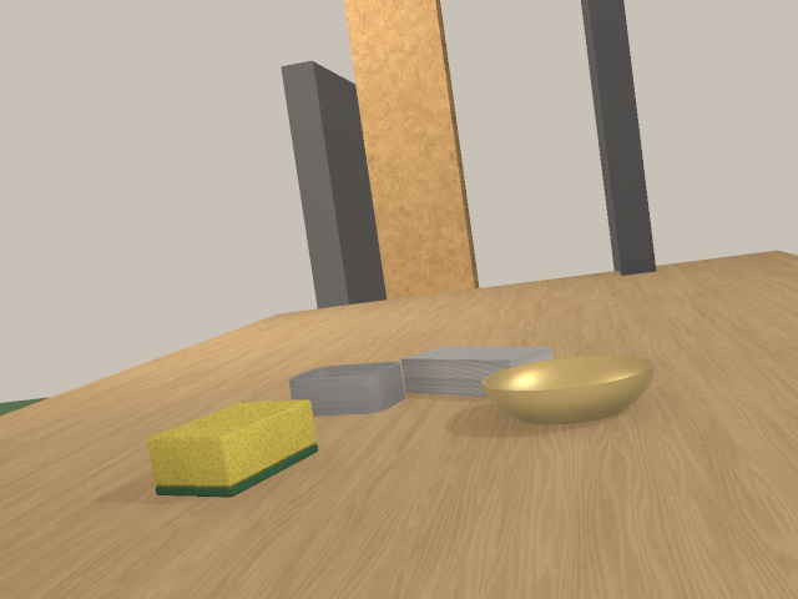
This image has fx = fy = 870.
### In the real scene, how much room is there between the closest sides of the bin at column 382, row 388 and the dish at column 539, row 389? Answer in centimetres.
11.3cm.

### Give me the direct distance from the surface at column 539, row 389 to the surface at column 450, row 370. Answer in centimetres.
10.2cm.

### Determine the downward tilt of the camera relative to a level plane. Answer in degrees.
5 deg.

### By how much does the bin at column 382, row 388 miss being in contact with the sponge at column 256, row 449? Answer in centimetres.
11.1cm.

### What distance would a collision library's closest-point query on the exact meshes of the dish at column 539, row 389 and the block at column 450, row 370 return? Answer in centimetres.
1.6cm.

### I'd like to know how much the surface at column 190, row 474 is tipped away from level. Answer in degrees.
90 deg.

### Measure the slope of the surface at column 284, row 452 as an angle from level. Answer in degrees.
87 deg.

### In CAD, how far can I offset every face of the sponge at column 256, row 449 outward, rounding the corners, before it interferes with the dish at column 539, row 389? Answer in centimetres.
13.0cm.

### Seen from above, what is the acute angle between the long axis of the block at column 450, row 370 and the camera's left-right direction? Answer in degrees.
47 deg.

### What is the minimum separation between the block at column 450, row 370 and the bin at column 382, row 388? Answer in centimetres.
1.5cm.

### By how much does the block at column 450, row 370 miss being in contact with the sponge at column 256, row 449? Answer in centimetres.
17.6cm.

